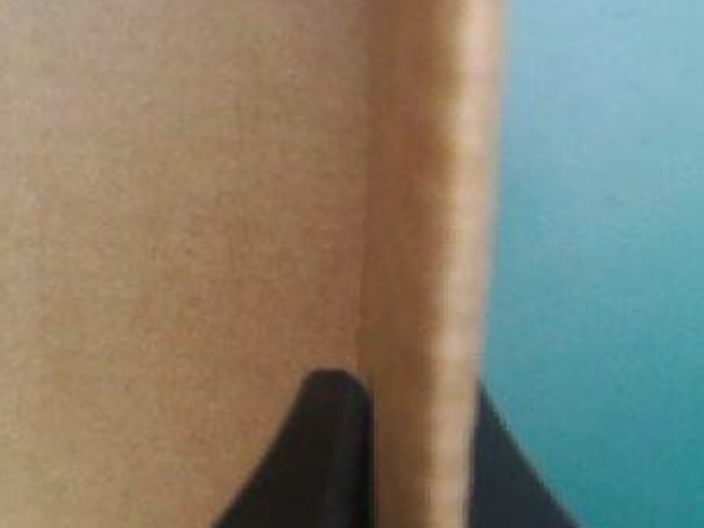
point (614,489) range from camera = 0.223 meters
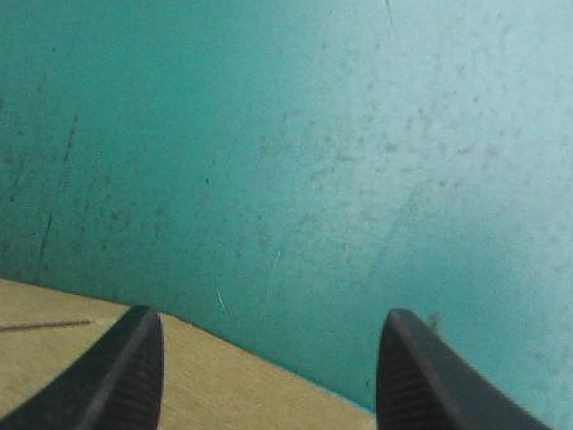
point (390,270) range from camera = 0.268 meters
